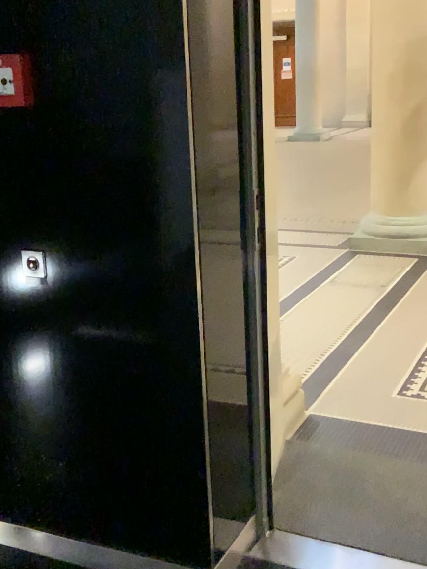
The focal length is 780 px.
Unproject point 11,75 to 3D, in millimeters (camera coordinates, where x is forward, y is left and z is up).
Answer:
(2056, 531, 550)

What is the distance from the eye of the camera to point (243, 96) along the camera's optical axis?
85.3 inches

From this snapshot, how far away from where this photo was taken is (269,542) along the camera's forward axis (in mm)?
2484

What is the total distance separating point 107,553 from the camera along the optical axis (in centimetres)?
240

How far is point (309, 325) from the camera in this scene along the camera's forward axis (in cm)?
458

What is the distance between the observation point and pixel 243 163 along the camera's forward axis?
7.30ft

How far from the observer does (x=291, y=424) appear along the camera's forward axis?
3.30 m

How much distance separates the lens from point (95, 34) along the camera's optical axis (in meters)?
1.95

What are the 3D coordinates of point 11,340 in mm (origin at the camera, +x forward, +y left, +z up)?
(2342, 600, -165)

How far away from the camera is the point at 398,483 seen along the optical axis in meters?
2.81

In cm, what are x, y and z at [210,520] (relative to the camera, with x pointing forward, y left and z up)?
(234, 1, -70)

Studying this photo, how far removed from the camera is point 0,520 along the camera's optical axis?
2598mm
